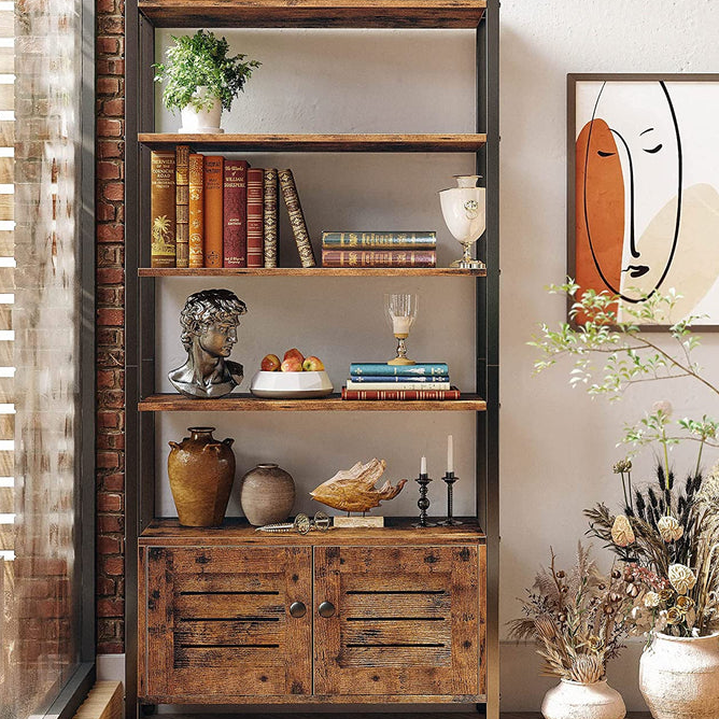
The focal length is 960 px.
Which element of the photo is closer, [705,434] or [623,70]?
[705,434]

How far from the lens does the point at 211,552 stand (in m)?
2.66

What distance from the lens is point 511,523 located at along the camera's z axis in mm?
3028

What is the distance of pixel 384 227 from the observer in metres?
3.01

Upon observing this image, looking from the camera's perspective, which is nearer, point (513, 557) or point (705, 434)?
point (705, 434)

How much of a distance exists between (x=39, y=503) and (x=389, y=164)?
1.44 m

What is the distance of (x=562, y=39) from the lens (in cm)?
297

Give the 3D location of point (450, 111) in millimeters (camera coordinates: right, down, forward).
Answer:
(285, -777, 3002)

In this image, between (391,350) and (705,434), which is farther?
(391,350)

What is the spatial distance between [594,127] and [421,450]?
114cm

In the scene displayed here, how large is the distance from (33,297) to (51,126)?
0.48 m

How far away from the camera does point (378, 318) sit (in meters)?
3.03

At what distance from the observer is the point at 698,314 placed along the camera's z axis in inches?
117

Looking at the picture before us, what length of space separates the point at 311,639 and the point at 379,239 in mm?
1136

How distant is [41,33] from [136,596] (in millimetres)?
1499

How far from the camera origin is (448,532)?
2.73 metres

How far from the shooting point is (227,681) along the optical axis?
105 inches

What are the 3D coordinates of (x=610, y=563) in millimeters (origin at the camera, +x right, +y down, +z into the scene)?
(798, 648, 3028)

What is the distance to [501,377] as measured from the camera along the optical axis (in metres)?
3.03

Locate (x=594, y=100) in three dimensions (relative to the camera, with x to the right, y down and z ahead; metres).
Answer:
(0.73, -0.80, 2.96)

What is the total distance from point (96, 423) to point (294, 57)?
128 cm
